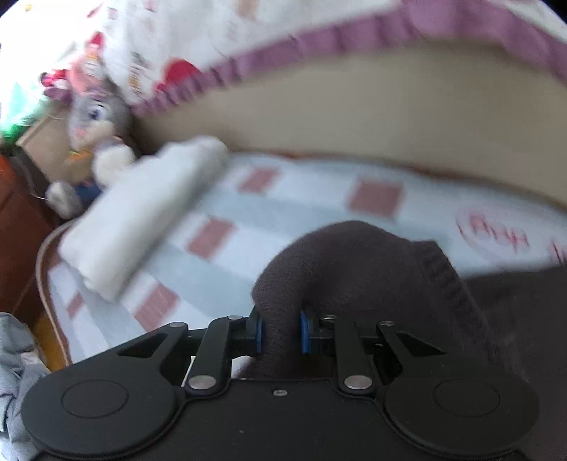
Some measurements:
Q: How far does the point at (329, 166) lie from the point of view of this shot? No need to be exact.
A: around 39 centimetres
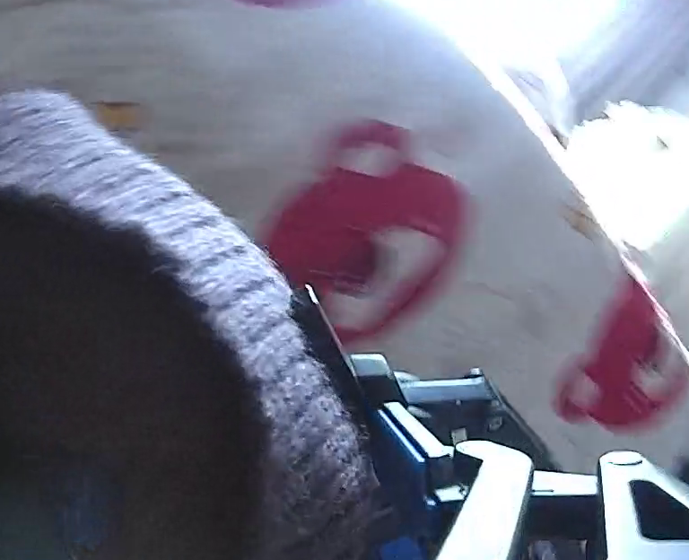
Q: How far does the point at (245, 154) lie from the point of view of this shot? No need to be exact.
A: around 56 centimetres
